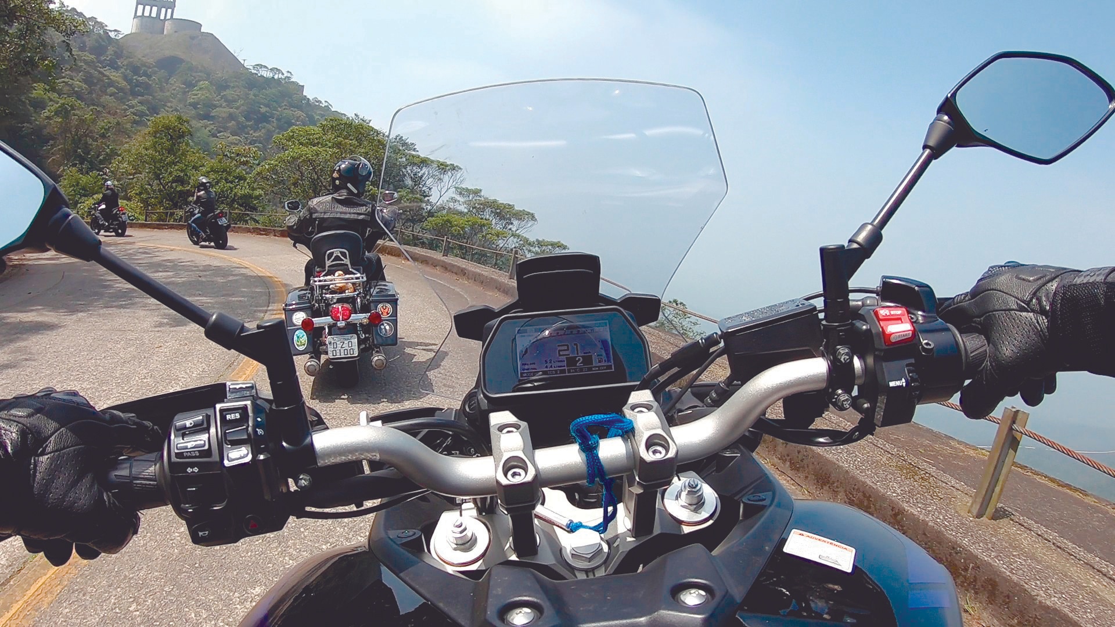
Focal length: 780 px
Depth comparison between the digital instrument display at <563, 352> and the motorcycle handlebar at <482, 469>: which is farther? digital instrument display
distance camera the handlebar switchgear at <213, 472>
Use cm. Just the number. 57.9
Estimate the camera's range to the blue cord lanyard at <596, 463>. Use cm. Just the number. 61.6
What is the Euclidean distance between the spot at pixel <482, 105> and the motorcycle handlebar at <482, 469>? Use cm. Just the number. 53.0
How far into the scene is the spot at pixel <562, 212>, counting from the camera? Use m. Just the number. 0.990
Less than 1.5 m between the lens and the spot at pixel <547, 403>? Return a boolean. True
